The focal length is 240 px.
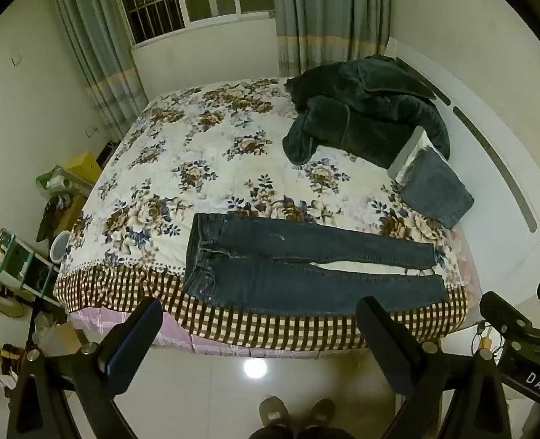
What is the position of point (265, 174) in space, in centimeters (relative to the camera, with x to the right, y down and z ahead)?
(-2.1, -23.1, 120.0)

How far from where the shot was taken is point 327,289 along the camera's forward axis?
842mm

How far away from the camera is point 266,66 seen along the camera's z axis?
6.773 ft

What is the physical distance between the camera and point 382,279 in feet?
2.771

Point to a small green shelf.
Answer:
[24, 263]

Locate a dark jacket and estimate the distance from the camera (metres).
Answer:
(363, 118), 1.135 metres

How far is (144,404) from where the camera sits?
0.991 metres

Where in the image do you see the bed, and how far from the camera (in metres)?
(218, 153), 1.324 metres

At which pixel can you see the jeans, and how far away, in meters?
[295, 271], 0.892 meters

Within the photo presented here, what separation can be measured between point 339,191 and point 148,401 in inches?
67.73

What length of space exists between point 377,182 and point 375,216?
232mm

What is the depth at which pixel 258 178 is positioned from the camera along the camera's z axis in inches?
46.86

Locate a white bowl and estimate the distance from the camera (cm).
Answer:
(59, 247), 140.8 cm

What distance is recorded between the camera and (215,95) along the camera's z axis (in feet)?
5.939

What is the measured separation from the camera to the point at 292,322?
0.786 meters

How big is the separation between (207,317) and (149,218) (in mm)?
593

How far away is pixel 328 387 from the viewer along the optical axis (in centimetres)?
106.6

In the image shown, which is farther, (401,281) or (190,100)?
(190,100)

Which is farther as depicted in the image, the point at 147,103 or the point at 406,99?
the point at 147,103

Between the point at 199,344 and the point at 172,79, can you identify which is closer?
the point at 199,344

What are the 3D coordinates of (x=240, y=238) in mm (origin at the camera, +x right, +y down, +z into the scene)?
(-125, 82, 977)

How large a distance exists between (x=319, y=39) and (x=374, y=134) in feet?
4.562

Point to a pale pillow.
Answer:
(407,155)
